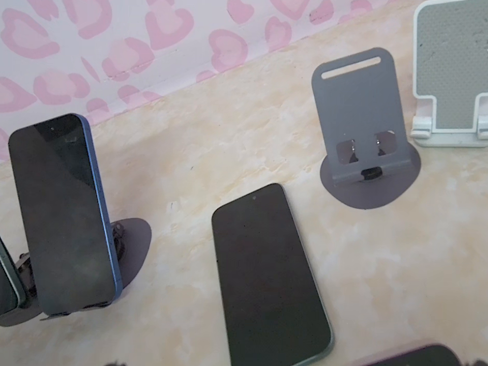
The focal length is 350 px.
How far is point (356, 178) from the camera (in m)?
0.26
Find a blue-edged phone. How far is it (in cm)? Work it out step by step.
Pixel: (54, 162)
Endpoints: (46, 121), (83, 308)
Size in the image = √((83 - 46)² + (308 - 121)²) = 191 px
True size ≈ 14.5 cm
Distance from the camera = focal length · true size / size in the image = 350 · 14.5 / 191 = 26.6 cm
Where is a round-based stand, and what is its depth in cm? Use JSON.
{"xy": [361, 194], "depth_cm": 29.3}
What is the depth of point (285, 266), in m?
0.26
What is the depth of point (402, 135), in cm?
24.9
